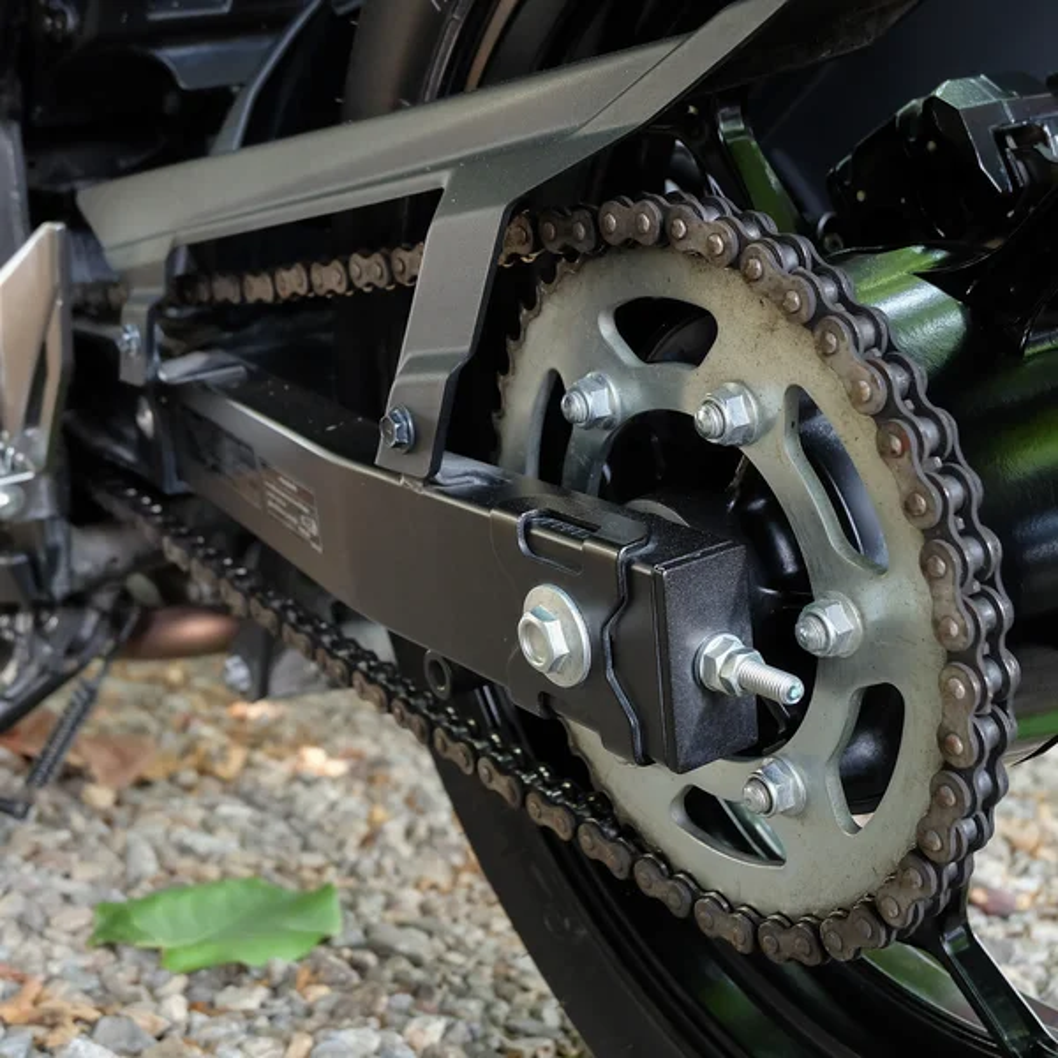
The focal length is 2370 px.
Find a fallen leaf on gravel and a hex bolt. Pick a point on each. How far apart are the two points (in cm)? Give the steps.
Fallen leaf on gravel: at (223, 923), depth ≈ 97.0 cm
Hex bolt: at (743, 672), depth ≈ 65.4 cm
Offset across the image ≈ 22.1 cm
Depth offset = 97.0 − 65.4 = 31.6 cm
Total distance = √(offset across the image² + depth offset²) = √(22.1² + 31.6²) = 38.6 cm
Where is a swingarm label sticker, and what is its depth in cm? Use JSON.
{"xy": [254, 478], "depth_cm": 84.2}
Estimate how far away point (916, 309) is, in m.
0.688
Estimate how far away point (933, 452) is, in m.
0.636
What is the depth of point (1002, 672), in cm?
63.5
